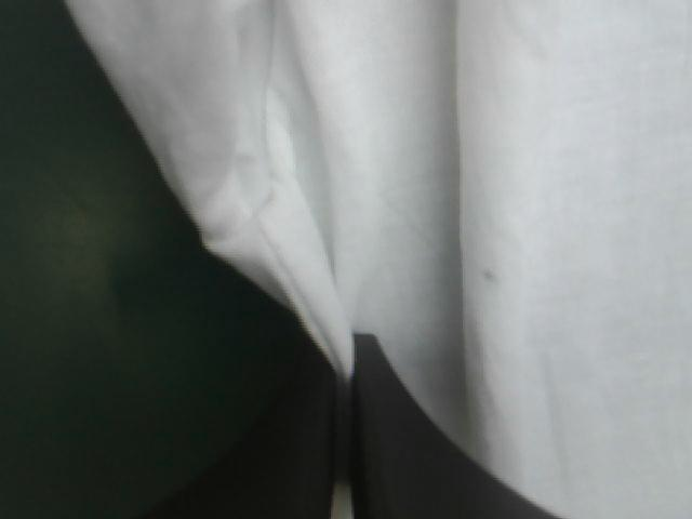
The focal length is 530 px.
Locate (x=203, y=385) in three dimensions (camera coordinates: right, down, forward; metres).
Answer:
(-0.032, 0.036, 0.127)

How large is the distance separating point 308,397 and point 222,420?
0.167ft

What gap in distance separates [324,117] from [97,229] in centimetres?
5.4

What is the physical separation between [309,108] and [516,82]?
0.134 ft

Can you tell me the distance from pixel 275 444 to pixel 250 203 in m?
0.052

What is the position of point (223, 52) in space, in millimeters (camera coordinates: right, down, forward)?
(-23, -35, 103)

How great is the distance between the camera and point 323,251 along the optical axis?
0.380ft

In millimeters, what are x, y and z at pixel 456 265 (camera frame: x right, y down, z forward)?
(25, 7, 118)

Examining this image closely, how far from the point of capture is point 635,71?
0.348ft

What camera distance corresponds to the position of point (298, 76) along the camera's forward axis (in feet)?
0.349

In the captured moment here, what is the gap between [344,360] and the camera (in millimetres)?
104

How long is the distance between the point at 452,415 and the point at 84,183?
0.321 ft

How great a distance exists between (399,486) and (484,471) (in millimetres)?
12

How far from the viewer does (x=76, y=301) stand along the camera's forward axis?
0.120m

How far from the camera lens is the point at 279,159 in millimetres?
112

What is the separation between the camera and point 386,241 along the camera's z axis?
116mm

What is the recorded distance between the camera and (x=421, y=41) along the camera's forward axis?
10.4 centimetres

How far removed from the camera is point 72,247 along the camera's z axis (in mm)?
116
